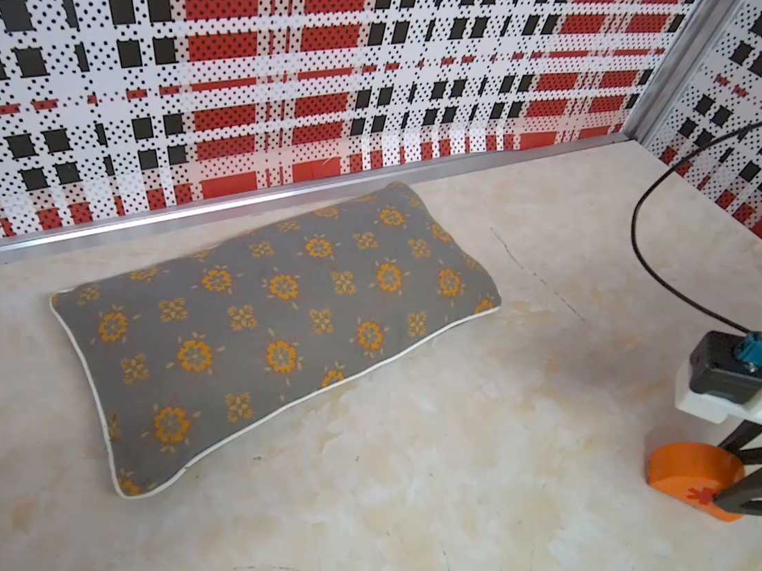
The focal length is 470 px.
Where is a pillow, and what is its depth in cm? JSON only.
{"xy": [214, 337], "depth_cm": 34.3}
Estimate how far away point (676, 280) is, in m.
0.54
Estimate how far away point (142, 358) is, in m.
0.33
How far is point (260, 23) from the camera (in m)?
0.44
